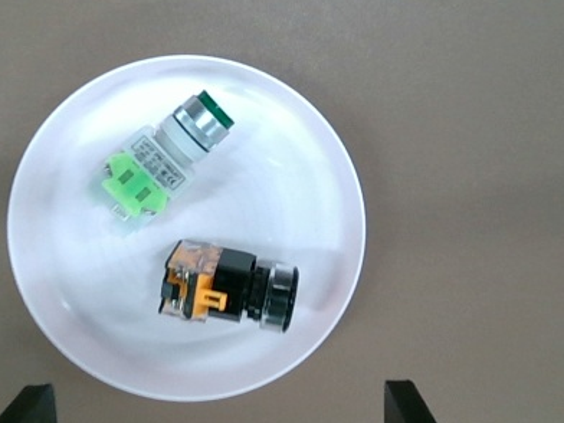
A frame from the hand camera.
sideways offset the white plate at x=276, y=193 vs gripper
Use centimetres.
=> right 2.3 cm
